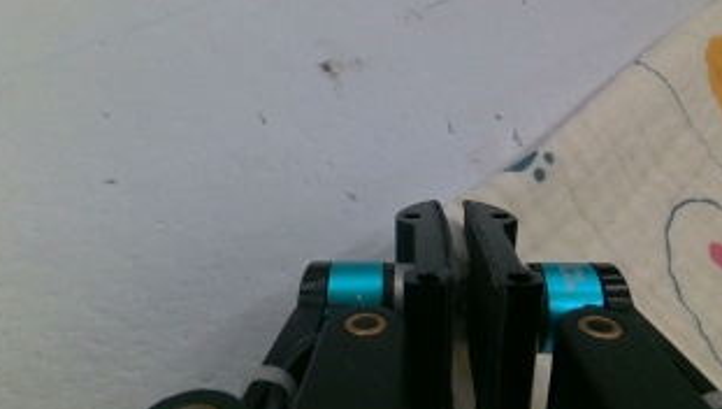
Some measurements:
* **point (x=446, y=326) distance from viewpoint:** 8 cm
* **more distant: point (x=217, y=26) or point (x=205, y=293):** point (x=217, y=26)
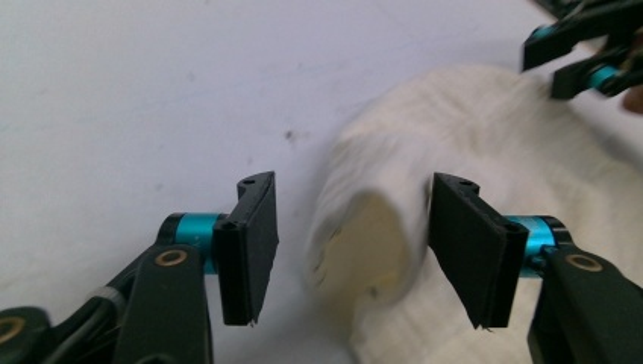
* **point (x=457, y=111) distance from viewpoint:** 20 cm
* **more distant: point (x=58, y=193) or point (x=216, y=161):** point (x=216, y=161)
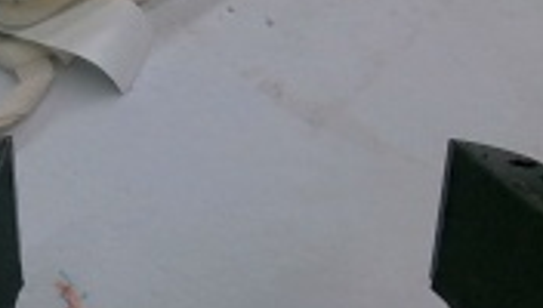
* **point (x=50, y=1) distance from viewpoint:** 20 cm
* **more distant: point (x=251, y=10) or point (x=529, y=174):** point (x=251, y=10)
